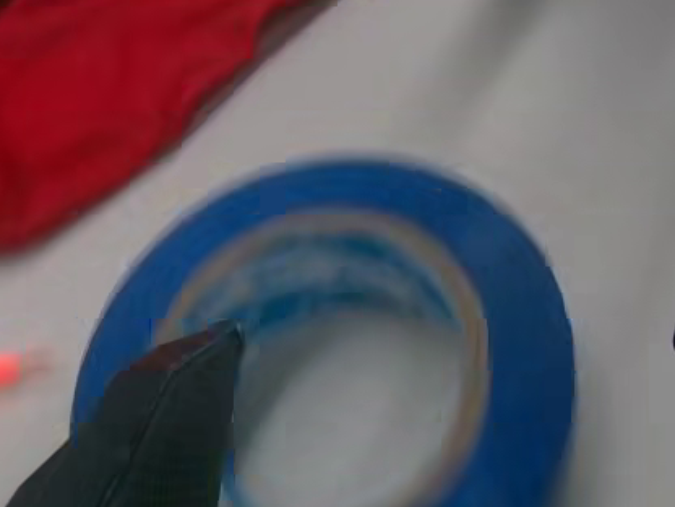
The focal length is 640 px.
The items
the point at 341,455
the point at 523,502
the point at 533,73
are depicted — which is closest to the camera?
the point at 523,502

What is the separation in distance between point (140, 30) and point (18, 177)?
86mm

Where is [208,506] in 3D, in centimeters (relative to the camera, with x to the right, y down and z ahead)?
(-1.6, 3.2, 8.1)

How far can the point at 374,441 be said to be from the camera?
0.514 ft

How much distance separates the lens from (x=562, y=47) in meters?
0.233

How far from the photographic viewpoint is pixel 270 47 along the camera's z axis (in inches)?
11.02

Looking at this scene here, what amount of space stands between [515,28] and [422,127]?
0.059 metres

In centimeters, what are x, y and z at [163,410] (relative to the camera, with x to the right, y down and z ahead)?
(-1.9, 1.7, 6.9)

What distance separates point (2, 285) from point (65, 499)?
206 millimetres

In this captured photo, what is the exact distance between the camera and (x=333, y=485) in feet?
0.504

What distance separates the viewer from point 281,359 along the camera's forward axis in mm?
177

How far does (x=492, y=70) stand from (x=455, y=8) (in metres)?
0.042

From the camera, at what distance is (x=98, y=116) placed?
264 mm

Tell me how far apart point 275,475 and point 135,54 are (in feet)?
0.648

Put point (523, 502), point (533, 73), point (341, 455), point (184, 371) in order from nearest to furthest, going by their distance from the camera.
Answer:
point (184, 371), point (523, 502), point (341, 455), point (533, 73)

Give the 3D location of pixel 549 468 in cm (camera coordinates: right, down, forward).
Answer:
(4.1, 4.2, 11.9)

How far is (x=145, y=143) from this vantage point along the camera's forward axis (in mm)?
251

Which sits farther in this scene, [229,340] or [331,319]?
[331,319]

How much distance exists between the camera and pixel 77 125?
0.263 meters

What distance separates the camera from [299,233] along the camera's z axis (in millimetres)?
164

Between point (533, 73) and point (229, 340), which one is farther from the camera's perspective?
point (533, 73)

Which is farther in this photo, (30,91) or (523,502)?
(30,91)

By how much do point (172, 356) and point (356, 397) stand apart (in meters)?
0.091
